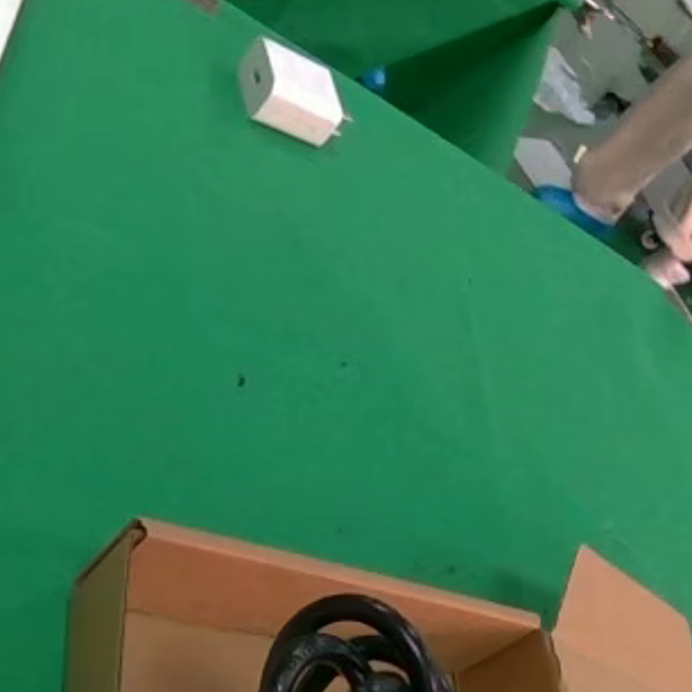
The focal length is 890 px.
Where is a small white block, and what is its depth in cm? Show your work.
Pixel: (286, 87)
Endpoints: (241, 69), (342, 119)
Size in the image = sqrt((342 - 241)^2 + (119 - 69)^2) = 113 px
Actual size ≈ 6.7 cm
Distance from the camera = focal length * actual size / size in the image = 890 * 6.7 / 113 = 52.8 cm
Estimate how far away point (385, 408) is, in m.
0.453
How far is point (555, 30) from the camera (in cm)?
108.7
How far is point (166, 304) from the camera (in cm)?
40.0
